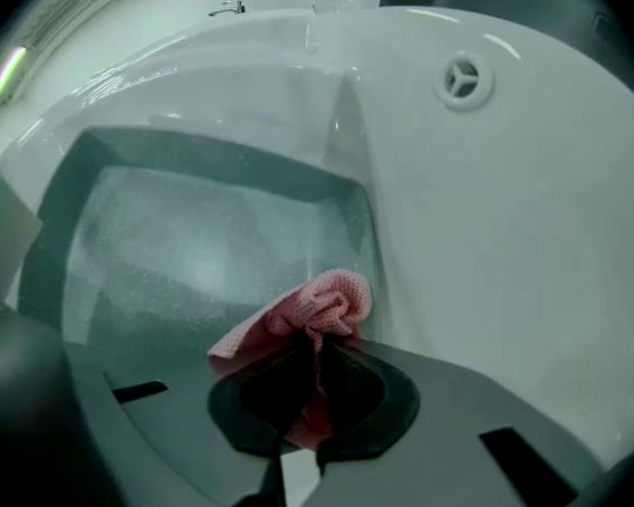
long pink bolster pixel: Long pink bolster not found
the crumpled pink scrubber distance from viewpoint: 0.098 m
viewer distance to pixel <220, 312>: 0.089 m
